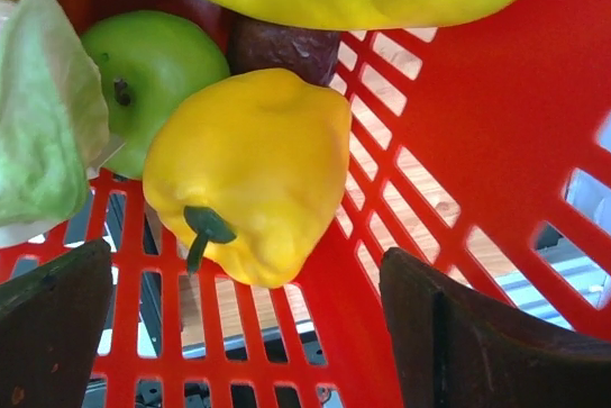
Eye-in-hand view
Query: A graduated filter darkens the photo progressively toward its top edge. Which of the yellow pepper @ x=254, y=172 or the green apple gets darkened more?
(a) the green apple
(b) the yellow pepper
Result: (a) the green apple
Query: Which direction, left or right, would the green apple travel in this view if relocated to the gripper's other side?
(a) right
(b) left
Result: (a) right
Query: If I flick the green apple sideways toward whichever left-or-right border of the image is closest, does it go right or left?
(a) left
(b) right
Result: (a) left
